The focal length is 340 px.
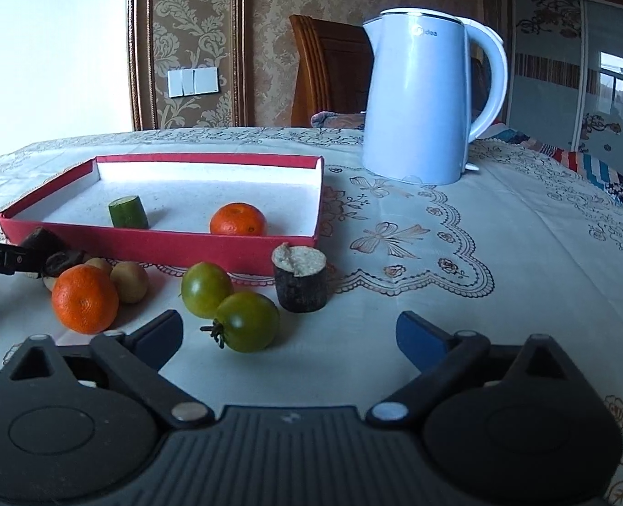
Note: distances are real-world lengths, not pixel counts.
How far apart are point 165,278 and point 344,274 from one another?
131 millimetres

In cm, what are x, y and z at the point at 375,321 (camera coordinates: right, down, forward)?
(3.9, 4.2, 20.5)

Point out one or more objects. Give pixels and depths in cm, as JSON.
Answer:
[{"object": "white kettle", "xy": [426, 105], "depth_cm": 38.6}]

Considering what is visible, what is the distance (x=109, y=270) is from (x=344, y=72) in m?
1.335

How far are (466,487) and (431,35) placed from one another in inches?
17.44

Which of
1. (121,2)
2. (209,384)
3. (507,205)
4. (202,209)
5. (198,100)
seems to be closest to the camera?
(209,384)

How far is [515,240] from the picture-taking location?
0.299 m

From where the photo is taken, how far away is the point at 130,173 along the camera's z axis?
39.7cm

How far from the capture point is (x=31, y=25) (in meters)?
0.590

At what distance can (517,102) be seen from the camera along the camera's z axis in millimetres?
2811

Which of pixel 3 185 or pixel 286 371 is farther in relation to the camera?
pixel 3 185

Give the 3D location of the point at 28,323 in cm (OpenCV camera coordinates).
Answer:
(-19.3, 5.3, 17.2)

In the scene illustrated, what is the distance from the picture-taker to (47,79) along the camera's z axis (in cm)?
71.0

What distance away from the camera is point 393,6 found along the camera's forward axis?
4.648 feet

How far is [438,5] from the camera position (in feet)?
5.321

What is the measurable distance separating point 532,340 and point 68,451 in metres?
0.106

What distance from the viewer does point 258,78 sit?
45.80 inches

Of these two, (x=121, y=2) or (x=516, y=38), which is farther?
(x=516, y=38)
